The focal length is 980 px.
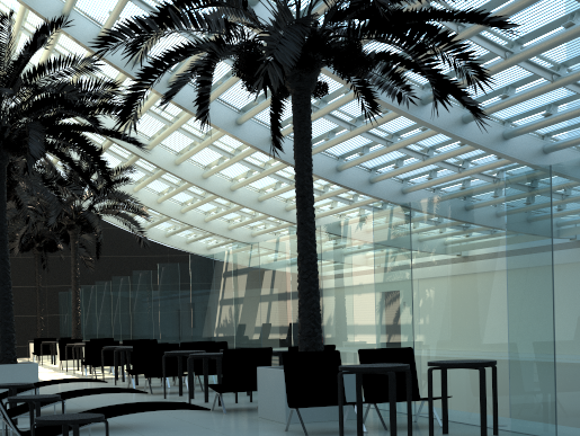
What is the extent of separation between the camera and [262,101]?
2280 centimetres

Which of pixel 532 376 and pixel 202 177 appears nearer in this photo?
pixel 532 376

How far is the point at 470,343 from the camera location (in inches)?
432

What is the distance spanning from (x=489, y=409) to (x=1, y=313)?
9.19 metres

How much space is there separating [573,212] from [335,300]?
5594 millimetres

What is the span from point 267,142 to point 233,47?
1284 centimetres

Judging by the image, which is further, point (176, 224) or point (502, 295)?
point (176, 224)

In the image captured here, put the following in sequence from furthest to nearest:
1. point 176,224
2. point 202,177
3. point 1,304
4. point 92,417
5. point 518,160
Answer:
point 176,224, point 202,177, point 518,160, point 1,304, point 92,417

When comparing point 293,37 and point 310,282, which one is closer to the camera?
point 293,37

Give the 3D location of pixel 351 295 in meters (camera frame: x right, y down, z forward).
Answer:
(0.87, 1.11, 13.91)

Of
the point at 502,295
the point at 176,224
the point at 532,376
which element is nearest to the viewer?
the point at 532,376

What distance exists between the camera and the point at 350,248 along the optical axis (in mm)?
13975

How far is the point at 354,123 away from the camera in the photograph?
22953mm

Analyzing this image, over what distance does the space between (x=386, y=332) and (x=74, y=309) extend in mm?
19485

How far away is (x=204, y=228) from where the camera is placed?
36734 millimetres

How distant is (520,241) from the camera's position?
9529mm

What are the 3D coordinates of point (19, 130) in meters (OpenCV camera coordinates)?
(-4.64, -1.49, 16.97)

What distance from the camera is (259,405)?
12352 mm

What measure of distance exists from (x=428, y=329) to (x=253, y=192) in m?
19.6

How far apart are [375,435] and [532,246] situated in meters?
2.50

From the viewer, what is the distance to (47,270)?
39671mm

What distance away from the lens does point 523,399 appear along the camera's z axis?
9373 millimetres

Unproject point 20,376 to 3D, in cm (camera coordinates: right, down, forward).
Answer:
(-446, 262, 1590)
